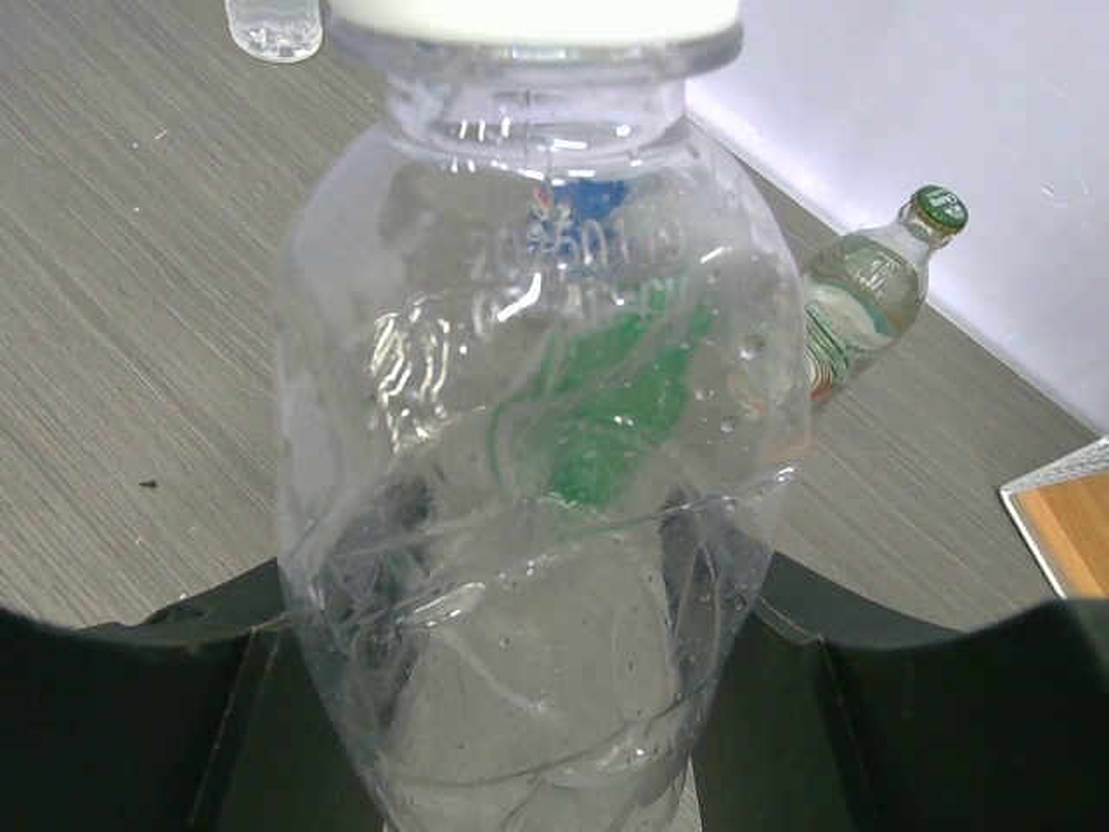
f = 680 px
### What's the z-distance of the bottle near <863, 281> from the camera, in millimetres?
345 mm

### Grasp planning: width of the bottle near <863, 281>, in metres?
0.058 m

